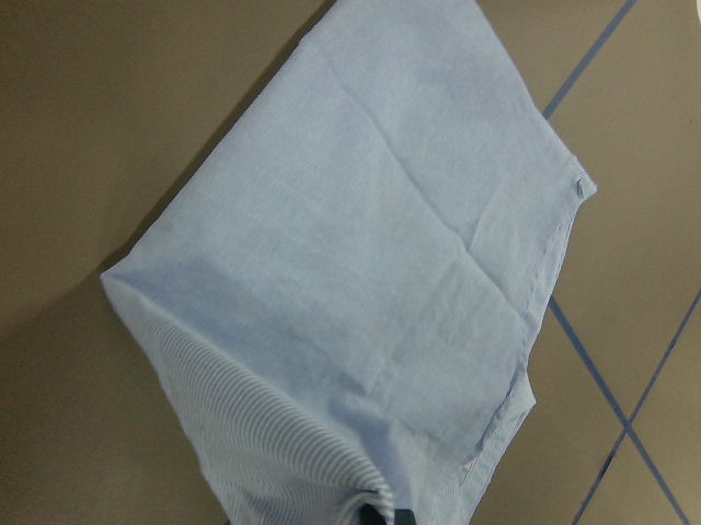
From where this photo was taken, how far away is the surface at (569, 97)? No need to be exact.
50 cm
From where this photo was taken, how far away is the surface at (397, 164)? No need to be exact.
39 cm
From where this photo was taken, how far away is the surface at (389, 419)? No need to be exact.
41 cm
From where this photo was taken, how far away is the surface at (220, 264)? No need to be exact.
32 cm
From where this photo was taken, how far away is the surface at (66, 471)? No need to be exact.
29 cm
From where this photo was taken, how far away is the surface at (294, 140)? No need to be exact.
34 cm
